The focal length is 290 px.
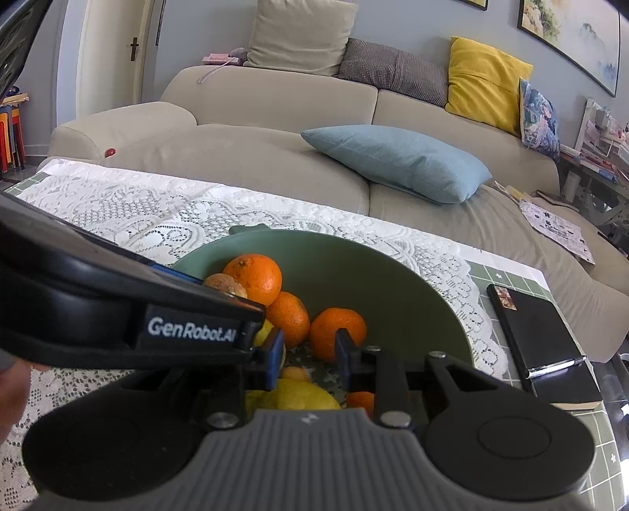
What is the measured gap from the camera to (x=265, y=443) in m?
0.046

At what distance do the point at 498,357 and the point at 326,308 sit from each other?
0.204 meters

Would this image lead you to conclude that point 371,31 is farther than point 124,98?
No

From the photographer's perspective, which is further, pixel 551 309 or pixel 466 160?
pixel 466 160

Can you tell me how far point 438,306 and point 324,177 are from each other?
0.506 meters

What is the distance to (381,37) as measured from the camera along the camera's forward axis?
3.369ft

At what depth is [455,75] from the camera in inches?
38.63

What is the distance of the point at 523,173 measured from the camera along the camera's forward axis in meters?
1.030

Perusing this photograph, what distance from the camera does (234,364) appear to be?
3.46 inches

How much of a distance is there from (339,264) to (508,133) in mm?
1314

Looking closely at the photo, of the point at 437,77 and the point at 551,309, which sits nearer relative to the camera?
the point at 551,309

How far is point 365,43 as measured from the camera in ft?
3.364

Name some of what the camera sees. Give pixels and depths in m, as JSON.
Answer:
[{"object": "orange", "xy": [324, 332], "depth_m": 0.216}, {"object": "bowl", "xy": [377, 275], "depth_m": 0.232}, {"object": "lemon", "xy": [298, 395], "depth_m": 0.139}]

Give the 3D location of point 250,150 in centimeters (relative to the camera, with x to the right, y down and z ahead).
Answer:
(-15.1, -29.2, 69.9)

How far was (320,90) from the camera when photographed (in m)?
1.067

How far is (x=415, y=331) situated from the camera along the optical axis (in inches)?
8.05

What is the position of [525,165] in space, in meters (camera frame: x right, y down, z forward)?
(0.972, -0.453, 1.016)

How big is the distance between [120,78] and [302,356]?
3131 mm
